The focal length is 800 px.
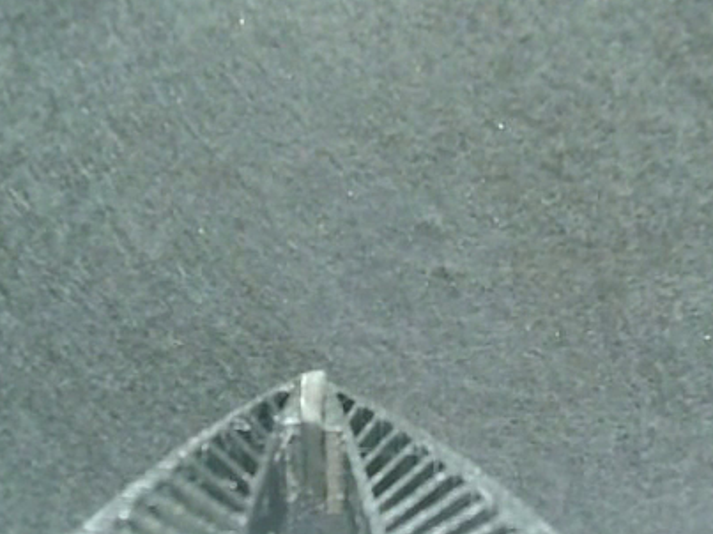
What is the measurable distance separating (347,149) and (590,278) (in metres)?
0.050

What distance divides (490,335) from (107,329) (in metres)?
0.071

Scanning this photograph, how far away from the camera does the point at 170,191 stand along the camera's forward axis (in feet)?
0.500

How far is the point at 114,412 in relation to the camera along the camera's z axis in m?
0.149

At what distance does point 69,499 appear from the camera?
149 millimetres

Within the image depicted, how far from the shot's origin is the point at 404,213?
0.145 m

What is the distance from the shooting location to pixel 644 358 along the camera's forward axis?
13.7 centimetres

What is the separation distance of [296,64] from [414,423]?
0.070 m

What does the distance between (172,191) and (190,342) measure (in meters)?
0.028

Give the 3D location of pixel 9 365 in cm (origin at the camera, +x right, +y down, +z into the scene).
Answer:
(-6.5, 1.8, 15.3)

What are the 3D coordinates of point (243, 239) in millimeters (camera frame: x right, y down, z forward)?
(-21, -5, 149)

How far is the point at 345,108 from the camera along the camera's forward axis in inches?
5.86

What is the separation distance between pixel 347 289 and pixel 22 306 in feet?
0.204

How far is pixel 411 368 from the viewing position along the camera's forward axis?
5.62 inches

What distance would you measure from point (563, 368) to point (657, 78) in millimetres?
54

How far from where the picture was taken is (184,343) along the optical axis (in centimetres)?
14.9

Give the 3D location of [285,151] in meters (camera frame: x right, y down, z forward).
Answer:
(-0.013, -0.022, 0.150)

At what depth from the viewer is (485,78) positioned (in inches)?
5.73
